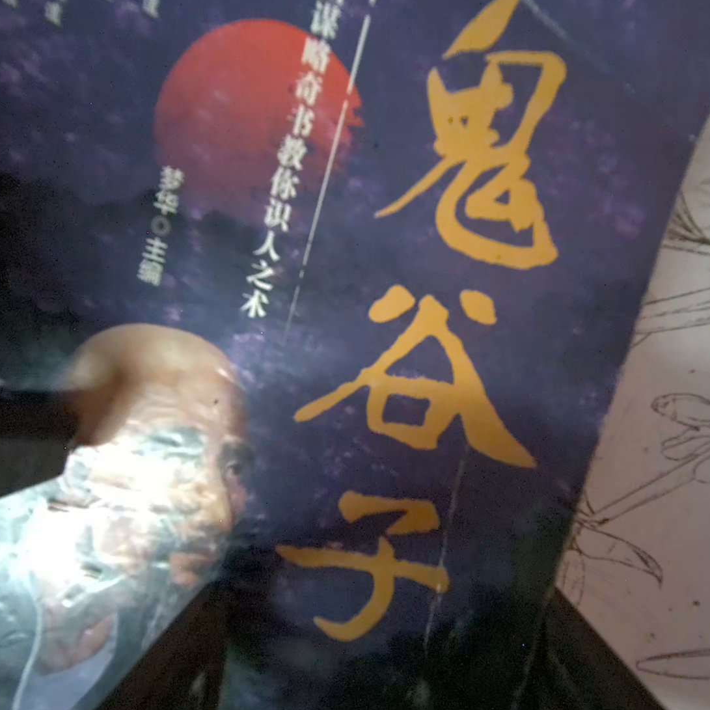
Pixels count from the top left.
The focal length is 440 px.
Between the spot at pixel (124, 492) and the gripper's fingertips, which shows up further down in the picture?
the gripper's fingertips
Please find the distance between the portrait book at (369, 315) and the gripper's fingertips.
59 millimeters
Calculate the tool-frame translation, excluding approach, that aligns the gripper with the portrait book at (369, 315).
left by 2 millimeters / up by 57 millimeters
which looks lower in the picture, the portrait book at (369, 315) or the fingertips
the fingertips
